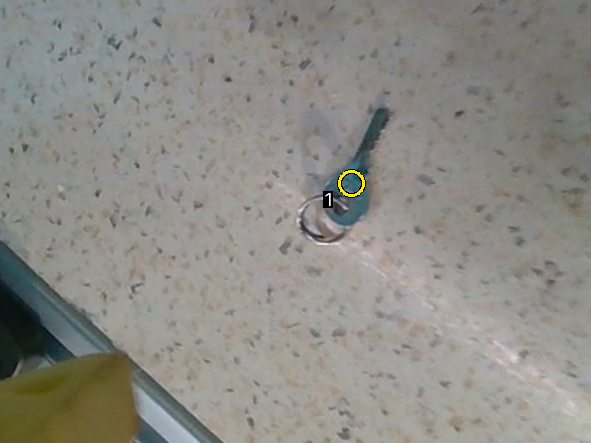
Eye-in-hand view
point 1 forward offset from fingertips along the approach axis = 3.3 inches
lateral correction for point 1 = Left: 0.2 inches
